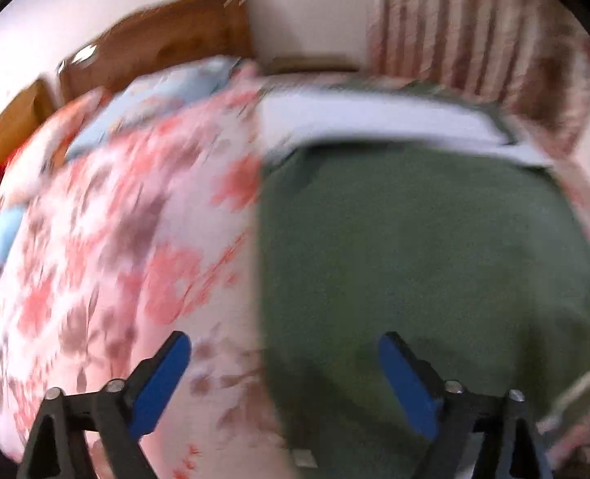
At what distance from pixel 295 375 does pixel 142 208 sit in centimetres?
19.3

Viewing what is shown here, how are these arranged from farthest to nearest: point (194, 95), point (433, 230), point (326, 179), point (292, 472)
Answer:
point (194, 95) > point (326, 179) > point (433, 230) > point (292, 472)

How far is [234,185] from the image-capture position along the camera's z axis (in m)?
0.211

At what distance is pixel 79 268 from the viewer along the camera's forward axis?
170 mm

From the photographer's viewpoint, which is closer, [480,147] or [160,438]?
[160,438]

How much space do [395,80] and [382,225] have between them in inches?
15.20

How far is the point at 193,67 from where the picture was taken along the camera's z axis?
0.852 metres

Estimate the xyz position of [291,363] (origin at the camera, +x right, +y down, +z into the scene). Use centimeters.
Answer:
(-0.1, 6.3, 11.7)

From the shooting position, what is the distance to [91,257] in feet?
0.576

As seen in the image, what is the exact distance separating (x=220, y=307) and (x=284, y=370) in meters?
0.057

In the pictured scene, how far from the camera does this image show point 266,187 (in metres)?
0.189

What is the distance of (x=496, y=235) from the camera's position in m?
0.149

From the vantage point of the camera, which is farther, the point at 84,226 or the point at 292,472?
the point at 84,226

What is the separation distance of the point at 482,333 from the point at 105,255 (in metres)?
0.283

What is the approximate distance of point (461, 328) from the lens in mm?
112

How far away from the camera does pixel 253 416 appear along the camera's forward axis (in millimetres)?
107

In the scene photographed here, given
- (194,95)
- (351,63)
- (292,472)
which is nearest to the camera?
(292,472)

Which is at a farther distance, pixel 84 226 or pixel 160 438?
pixel 84 226

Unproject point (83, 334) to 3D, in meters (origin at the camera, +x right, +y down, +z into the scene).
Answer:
(-0.165, 0.070, 0.132)

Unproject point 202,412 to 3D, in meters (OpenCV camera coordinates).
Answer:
(-0.051, 0.095, 0.108)

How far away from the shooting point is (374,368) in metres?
0.108

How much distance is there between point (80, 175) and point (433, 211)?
1.495 feet

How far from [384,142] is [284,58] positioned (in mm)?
1479
